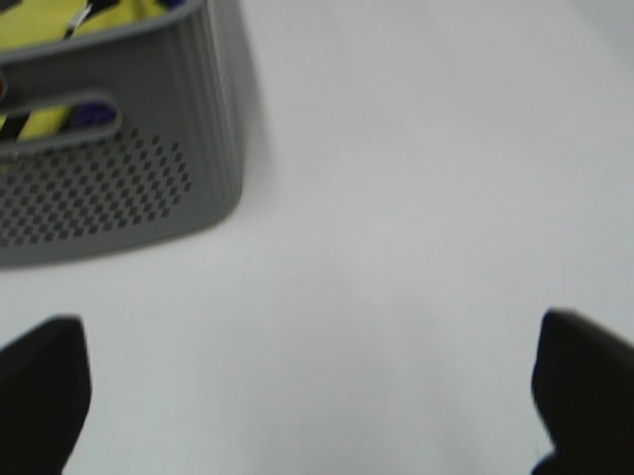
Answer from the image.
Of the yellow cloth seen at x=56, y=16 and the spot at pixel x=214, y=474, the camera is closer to the spot at pixel x=214, y=474.
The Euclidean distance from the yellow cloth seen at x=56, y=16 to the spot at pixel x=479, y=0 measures 16 in.
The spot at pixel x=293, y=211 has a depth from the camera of 18 in.
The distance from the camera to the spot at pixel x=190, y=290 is 16 in.
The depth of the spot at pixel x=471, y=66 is 21 in.
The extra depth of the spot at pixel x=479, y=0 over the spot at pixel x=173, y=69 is 12 in.
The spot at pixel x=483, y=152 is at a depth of 19 in.
